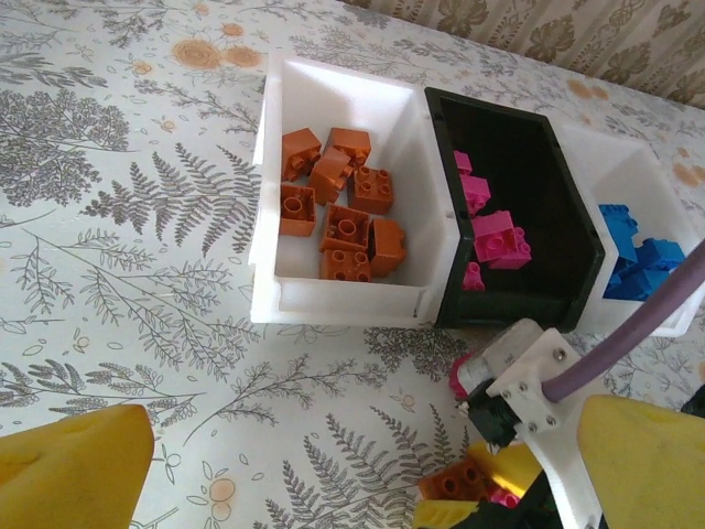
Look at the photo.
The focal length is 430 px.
To slide the orange-brown brick located at (370, 193) away from the blue lego located at (662, 256), which way should I push it, left or right, from the camera's view?
Answer: left
A gripper sweeps horizontally across the image from the left edge to the right edge. Which does it pass first, the orange-brown brick located at (370, 193) or the pink brick located at (496, 239)?
Answer: the orange-brown brick
Suppose the arm on whichever side of the frame is closer handles the pink brick located at (496, 239). Is that the left-side arm?
Answer: no
